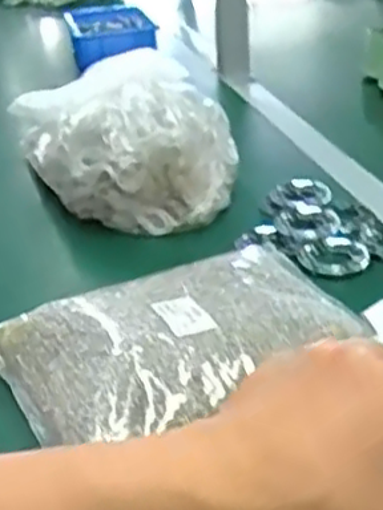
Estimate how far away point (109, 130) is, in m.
0.80
